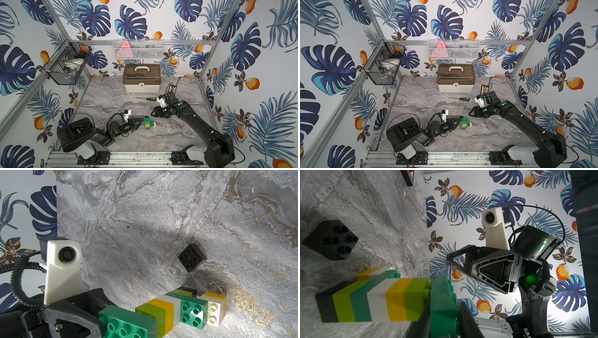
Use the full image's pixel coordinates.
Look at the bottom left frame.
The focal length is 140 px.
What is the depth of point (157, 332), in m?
0.153
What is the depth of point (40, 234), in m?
0.579
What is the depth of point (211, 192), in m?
0.212
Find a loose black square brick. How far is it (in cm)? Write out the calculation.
Position in the image: (192, 257)
Edges: (182, 264), (200, 250)
Size in the image = √((200 - 182)² + (264 - 250)²) = 23 px
True size ≈ 3.5 cm
Distance from the camera = focal length × true size / size in the image = 140 × 3.5 / 23 = 21.3 cm
